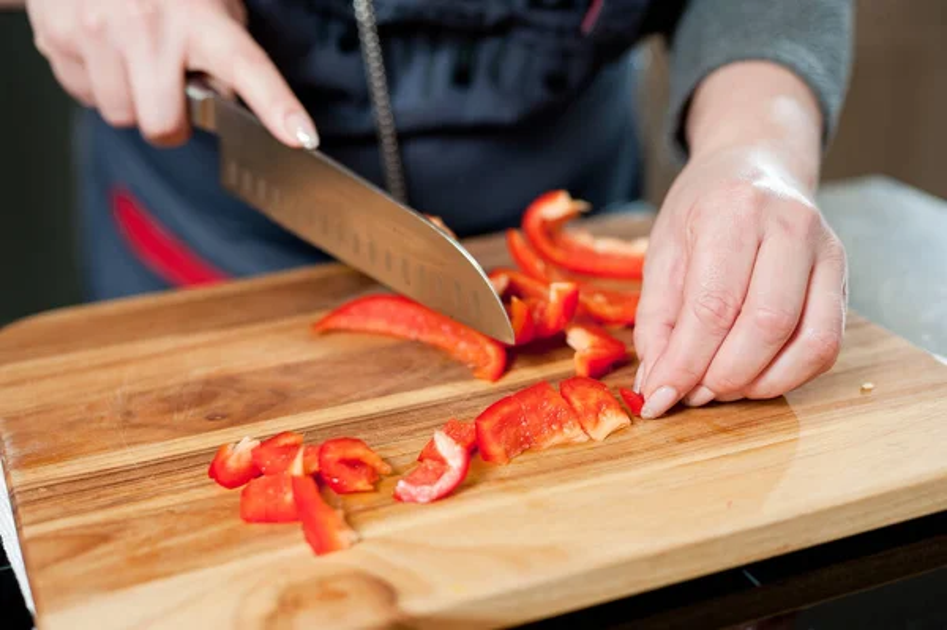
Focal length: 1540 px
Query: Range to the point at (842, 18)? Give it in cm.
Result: 76.5
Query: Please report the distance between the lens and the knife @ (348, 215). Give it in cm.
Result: 69.3
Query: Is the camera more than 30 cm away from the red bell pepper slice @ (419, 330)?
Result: Yes.
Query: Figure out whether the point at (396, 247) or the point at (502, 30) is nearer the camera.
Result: point at (396, 247)
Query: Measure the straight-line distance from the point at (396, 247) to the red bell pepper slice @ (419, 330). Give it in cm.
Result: 3.8
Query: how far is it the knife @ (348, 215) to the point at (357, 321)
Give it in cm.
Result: 4.8
